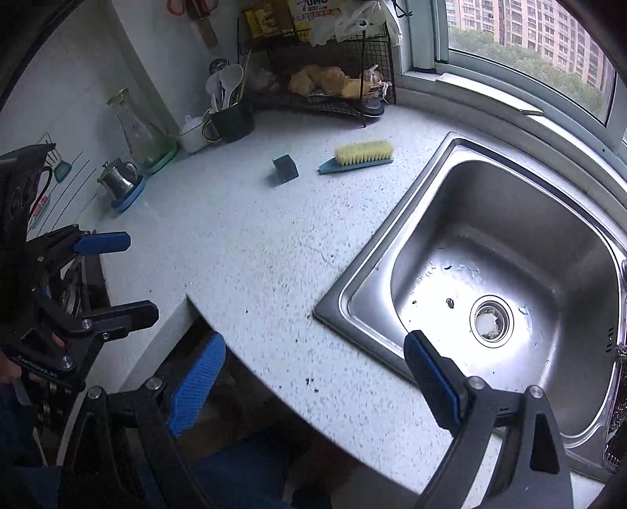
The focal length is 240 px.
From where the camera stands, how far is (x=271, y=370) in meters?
0.214

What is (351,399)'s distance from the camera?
18.6cm

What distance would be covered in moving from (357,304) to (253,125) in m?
0.478

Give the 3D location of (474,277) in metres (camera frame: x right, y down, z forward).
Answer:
(0.317, 0.023, 0.401)

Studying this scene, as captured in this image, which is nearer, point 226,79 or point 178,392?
point 178,392

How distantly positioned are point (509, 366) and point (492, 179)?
1.134 ft

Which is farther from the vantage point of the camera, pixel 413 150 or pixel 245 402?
pixel 245 402

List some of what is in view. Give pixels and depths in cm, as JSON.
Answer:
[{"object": "sink", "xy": [505, 250], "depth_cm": 39.0}]

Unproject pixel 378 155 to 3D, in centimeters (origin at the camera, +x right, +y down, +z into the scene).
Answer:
(9.1, -16.3, 31.4)

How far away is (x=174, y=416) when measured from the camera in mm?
54

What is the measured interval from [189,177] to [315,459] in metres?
0.984

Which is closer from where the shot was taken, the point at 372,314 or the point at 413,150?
the point at 372,314

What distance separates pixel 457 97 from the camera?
32.4cm

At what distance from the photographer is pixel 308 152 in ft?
1.237

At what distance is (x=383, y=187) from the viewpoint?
0.992 feet

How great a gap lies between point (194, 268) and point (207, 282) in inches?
1.49

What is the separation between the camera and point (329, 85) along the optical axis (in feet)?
1.183

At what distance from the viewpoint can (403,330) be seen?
0.685ft
